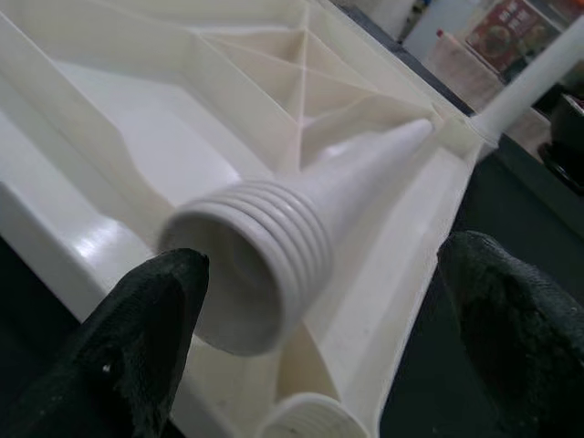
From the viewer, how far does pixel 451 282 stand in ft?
0.300

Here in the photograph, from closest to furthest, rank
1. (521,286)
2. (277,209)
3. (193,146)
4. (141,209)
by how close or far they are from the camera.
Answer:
1. (521,286)
2. (277,209)
3. (141,209)
4. (193,146)

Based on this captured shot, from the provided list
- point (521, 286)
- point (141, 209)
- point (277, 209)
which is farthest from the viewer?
point (141, 209)

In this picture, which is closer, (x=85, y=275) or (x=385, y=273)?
(x=85, y=275)

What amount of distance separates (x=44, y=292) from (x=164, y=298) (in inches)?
2.79

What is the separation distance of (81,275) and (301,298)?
0.223 ft

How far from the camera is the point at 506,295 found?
7.0 cm

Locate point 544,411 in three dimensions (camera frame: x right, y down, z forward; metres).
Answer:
(0.041, 0.032, 0.060)

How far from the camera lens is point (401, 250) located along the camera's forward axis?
7.88 inches

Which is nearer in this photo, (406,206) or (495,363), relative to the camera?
(495,363)

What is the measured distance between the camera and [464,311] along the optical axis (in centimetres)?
8.4

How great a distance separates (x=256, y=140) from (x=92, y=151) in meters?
0.088

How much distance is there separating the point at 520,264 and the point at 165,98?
180 millimetres

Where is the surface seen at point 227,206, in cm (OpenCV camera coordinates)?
(-1.6, -0.2, 9.1)

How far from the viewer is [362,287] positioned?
0.168 meters

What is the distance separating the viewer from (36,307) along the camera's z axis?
113mm

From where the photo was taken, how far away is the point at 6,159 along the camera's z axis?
118 mm

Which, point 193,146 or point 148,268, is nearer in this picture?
point 148,268

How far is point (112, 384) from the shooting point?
0.059m

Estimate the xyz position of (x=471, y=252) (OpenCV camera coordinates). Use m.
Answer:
(0.041, 0.009, 0.085)

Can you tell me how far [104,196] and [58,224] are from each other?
0.065 ft

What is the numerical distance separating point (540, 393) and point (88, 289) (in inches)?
4.50

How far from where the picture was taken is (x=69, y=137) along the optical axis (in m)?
0.137
